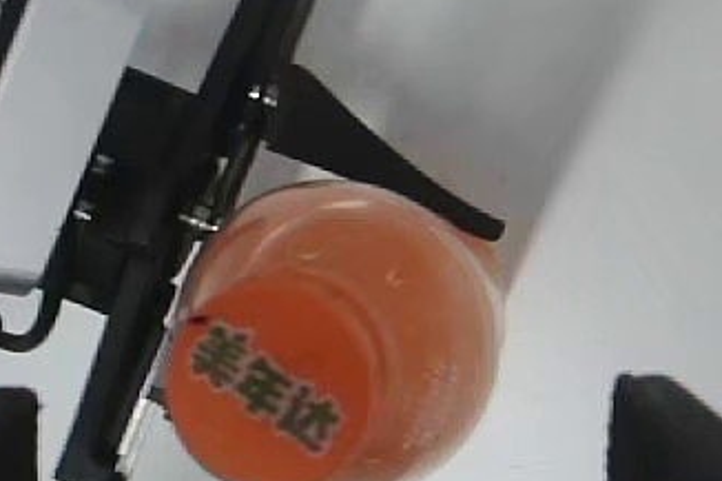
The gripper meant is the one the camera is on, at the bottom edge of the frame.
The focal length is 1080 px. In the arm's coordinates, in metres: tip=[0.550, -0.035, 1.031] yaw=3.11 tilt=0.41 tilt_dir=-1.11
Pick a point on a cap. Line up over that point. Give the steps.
Cap: at (266, 380)
Going straight down, the gripper lands at: (355, 422)
Offset right in the picture ≈ -0.011 m
Offset up in the picture ≈ 0.005 m
Picture right, in the arm's axes = (cos(yaw), sin(yaw)) = (cos(3.11), sin(3.11)) = (-1.000, 0.032)
Picture up, in the arm's axes = (-sin(yaw), cos(yaw)) = (-0.032, -1.000)
Move = offset right × picture right + offset up × picture up = -0.011 × (-1.000, 0.032) + 0.005 × (-0.032, -1.000) = (0.011, -0.005) m
Target = tip + move = (0.550, -0.035) + (0.011, -0.005) = (0.561, -0.040) m
Distance to move = √(0.011² + (-0.005)²) = 0.012 m
Already lined up (within 0.02 m)? 0.012 < 0.02, so yes
